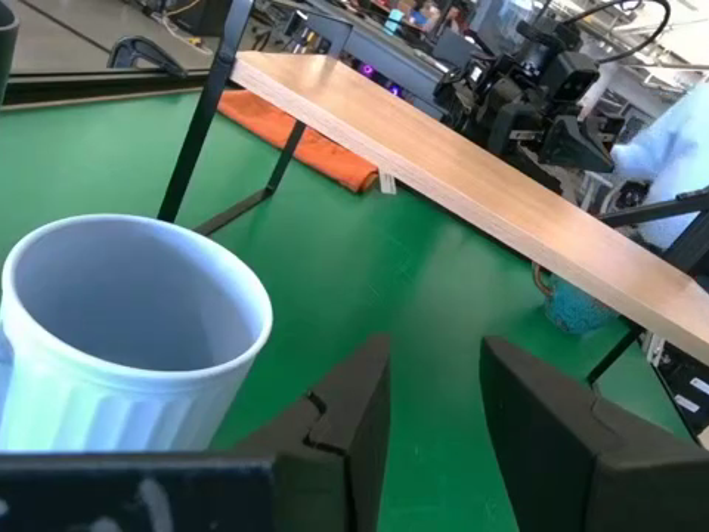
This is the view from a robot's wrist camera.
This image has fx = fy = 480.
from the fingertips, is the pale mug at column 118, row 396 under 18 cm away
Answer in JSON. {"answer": true}
